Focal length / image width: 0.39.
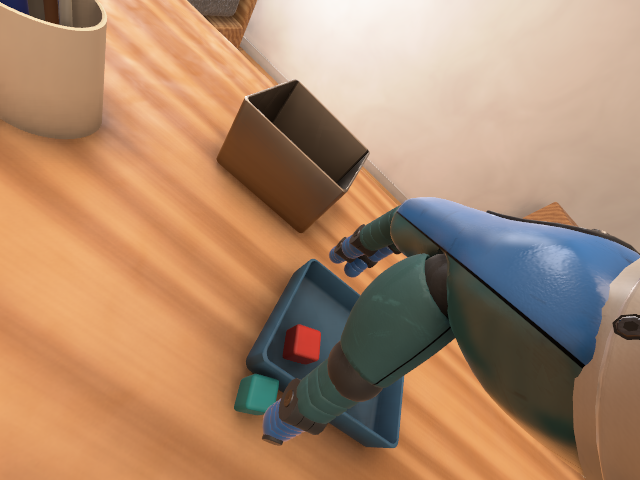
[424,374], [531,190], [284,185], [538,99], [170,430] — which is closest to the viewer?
[170,430]

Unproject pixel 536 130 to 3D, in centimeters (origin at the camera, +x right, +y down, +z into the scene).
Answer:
(142.4, -72.0, 175.6)

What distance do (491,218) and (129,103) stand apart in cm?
33.6

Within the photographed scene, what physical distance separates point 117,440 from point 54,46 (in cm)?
23.8

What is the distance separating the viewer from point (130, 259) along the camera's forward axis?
201 mm

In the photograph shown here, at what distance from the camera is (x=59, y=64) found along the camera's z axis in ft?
0.57

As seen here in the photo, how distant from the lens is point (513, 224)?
71 millimetres

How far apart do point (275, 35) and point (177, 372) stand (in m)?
2.39

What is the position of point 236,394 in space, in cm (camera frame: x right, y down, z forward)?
(-6.2, 11.5, 19.9)

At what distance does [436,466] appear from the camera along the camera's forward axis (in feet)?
0.89

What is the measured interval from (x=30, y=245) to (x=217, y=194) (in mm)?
142

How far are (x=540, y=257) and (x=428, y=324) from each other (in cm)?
3.3

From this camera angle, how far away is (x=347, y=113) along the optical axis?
210.3cm

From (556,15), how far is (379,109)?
3.374ft

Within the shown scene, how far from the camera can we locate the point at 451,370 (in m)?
0.36

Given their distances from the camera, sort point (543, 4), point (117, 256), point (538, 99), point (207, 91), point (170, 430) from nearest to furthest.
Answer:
point (170, 430), point (117, 256), point (207, 91), point (543, 4), point (538, 99)

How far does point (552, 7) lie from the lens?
1.42m

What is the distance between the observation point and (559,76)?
1569 mm

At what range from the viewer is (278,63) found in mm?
2062

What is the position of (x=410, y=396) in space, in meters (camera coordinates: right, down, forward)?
(0.101, 0.174, 0.297)

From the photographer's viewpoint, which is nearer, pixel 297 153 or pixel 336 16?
pixel 297 153

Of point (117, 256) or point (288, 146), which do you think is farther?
point (288, 146)

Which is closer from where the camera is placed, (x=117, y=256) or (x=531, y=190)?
(x=117, y=256)
